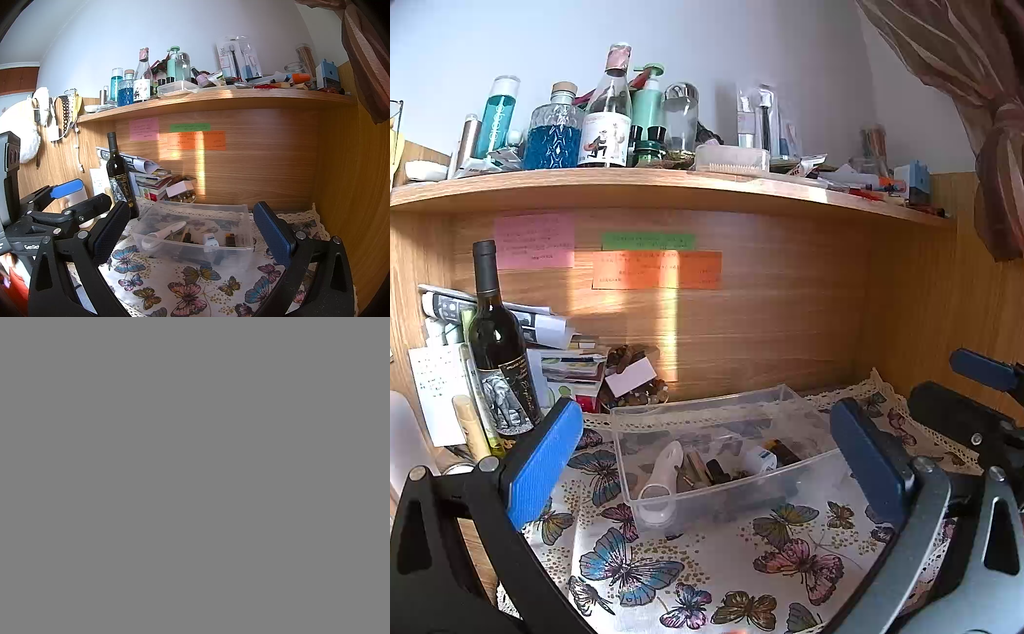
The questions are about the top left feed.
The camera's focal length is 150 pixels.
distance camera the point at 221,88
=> 9.2 in
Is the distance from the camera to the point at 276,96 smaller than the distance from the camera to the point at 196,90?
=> Yes
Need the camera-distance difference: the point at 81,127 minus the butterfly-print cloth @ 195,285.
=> 8.2 in
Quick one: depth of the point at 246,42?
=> 12.8 in
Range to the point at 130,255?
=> 11.5 in
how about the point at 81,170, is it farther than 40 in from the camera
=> No
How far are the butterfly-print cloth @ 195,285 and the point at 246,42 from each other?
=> 24.9 in
